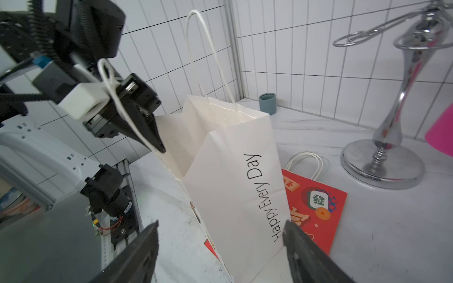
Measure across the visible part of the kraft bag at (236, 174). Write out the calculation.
True size: about 31.1 cm
Edges: (188, 96), (280, 247)
Apparent size = sqrt((280 - 188)^2 + (247 - 96)^2) = 177 px
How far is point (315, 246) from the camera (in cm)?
7.4
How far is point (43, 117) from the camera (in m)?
0.543
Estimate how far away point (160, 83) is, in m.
0.705
